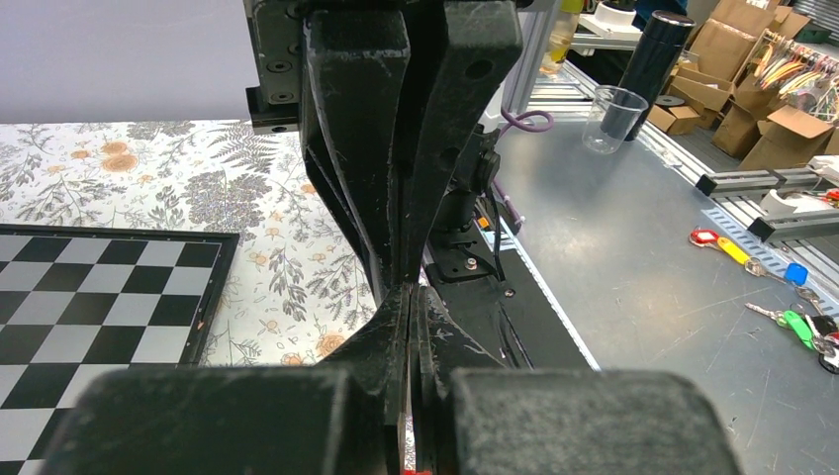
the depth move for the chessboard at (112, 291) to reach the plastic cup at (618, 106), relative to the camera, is farther
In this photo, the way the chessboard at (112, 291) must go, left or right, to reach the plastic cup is right.
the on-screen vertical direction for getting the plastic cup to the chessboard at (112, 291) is down
